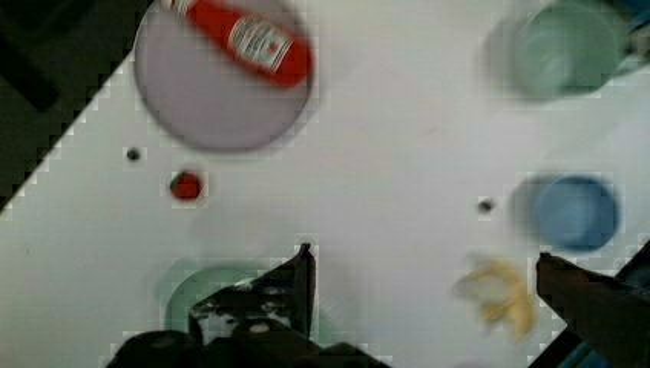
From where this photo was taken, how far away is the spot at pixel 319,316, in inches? 23.8 in
